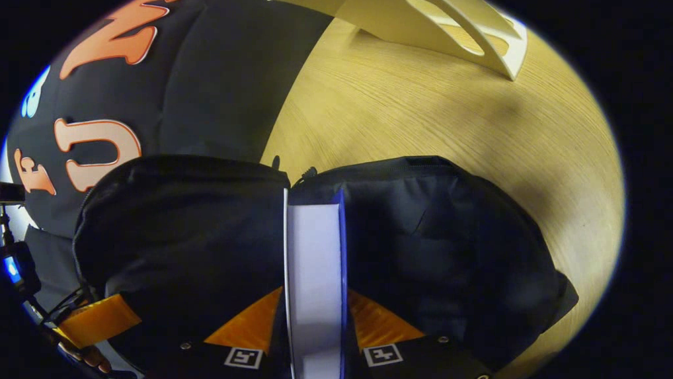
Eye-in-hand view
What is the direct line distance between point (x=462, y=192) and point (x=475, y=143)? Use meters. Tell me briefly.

Straight-line distance, point (x=462, y=192) to point (x=475, y=143): 0.056 meters.

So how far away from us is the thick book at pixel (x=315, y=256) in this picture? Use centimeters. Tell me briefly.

Measured from the camera, the thick book at pixel (x=315, y=256) is 11.8 centimeters away.

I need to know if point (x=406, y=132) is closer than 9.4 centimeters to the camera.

no

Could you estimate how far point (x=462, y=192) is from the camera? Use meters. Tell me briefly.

Along the camera's viewing axis, point (x=462, y=192) is 0.149 meters out.

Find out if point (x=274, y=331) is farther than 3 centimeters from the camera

yes

